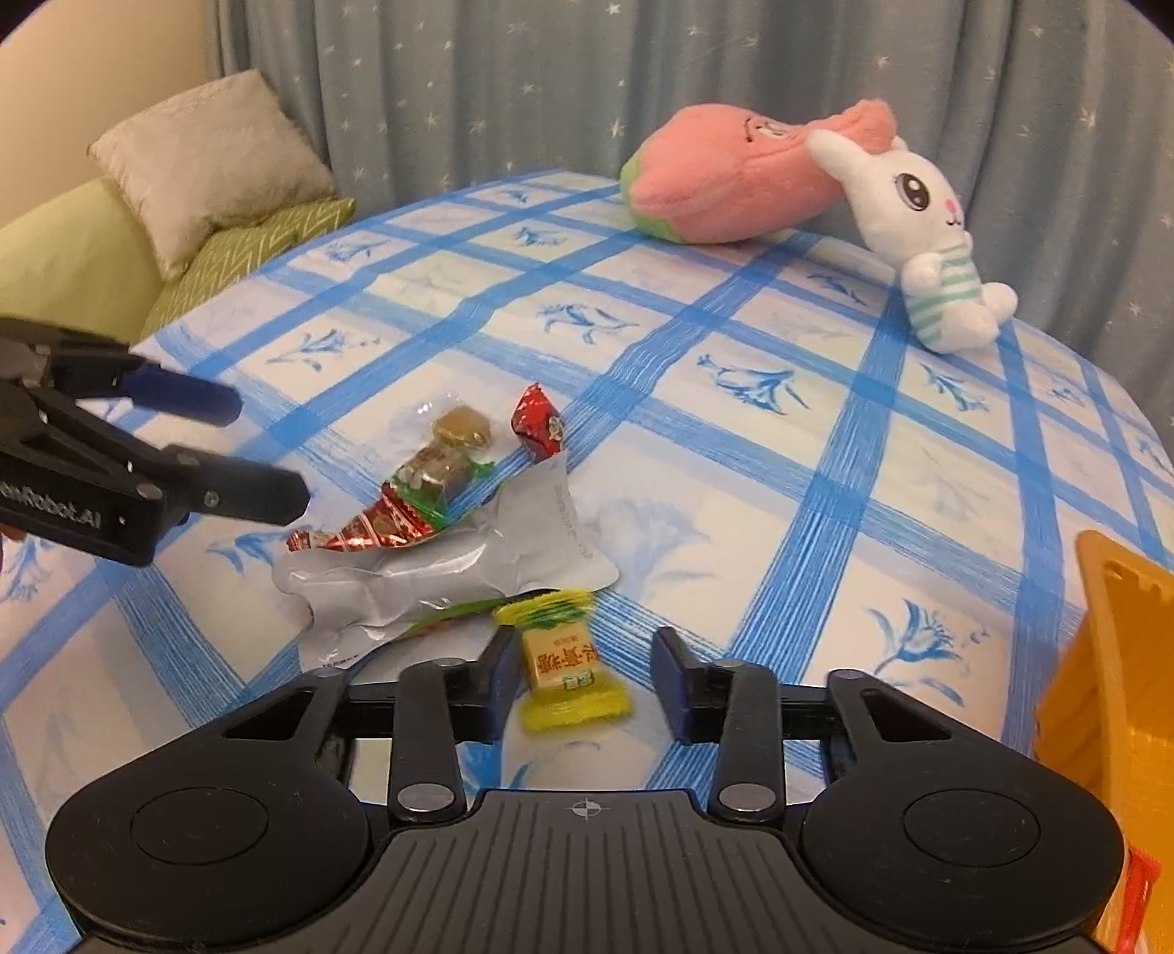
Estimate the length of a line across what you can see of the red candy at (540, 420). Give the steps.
True span ≈ 1.9 cm
Opposite edges: (518, 436), (556, 410)
Span in pixels = √((556 − 518)² + (436 − 410)²) = 46 px
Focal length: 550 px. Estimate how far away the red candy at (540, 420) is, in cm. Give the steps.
Distance from the camera = focal length × true span / span in pixels = 550 × 1.9 / 46 = 22.7 cm
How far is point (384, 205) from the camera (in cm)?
93.5
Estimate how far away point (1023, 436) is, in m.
0.27
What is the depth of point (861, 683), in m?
0.08
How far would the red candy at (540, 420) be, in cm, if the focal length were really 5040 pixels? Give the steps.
Distance from the camera = focal length × true span / span in pixels = 5040 × 1.9 / 46 = 208.2 cm
